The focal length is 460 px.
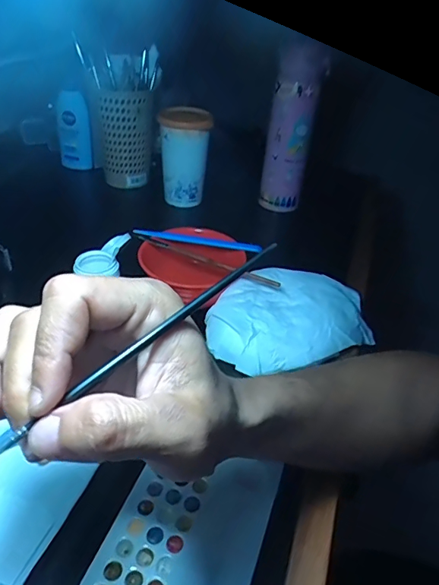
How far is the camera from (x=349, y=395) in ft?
0.969

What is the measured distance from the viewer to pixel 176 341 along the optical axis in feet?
0.651

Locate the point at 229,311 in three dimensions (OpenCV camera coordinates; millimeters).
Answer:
(10, 18, 429)

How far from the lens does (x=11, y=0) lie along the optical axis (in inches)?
26.12

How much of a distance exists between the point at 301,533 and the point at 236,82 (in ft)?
2.076

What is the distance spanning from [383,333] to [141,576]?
2.352 ft

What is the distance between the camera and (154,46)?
0.672 metres

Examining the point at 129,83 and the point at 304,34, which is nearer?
the point at 304,34

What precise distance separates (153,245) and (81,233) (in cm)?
44.6

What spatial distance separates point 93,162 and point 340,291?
1.615 ft

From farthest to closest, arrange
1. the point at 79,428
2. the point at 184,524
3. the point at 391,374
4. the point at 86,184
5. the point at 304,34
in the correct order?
the point at 86,184 > the point at 304,34 > the point at 391,374 > the point at 184,524 > the point at 79,428

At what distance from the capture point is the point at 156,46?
2.205 feet

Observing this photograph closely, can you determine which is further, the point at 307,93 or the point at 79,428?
the point at 307,93

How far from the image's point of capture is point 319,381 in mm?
284

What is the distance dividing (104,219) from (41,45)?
290 millimetres

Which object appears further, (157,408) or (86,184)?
(86,184)

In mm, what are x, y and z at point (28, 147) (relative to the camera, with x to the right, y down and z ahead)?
(-338, -257, 811)

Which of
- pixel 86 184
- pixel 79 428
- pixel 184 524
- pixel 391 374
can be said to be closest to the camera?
pixel 79 428

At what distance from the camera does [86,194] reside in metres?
0.820

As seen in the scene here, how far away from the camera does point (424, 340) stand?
2.896 ft

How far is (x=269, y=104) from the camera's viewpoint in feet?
2.091

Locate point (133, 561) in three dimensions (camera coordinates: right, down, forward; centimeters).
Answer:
(-5.2, 16.3, 27.9)

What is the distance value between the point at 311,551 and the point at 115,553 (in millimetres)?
124
